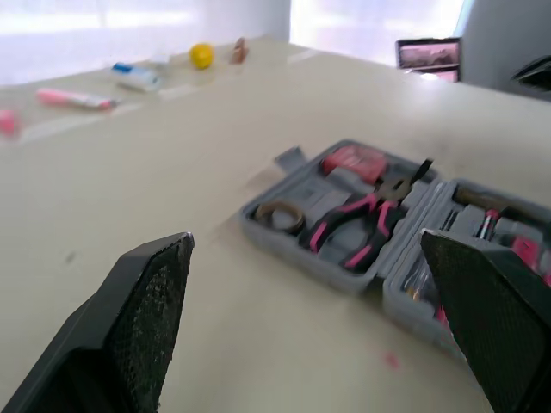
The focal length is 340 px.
**Need the closer of pixel (x=68, y=60) and pixel (x=492, y=283) to the camera.**
pixel (x=492, y=283)

**Tell me by how much pixel (x=73, y=64) is farther from the camera than pixel (x=85, y=115). I need it in m.**
0.092 m

**Depth reading at pixel (x=30, y=66) (m)?**
0.500 m

**What is the depth value of pixel (x=399, y=242) (m)?**
0.255 m

**What's the depth of pixel (x=387, y=213) in this frame (m)?**
0.285 m

**Checking: how far is pixel (x=492, y=283) from pixel (x=85, y=115) (m)?**
0.509 m

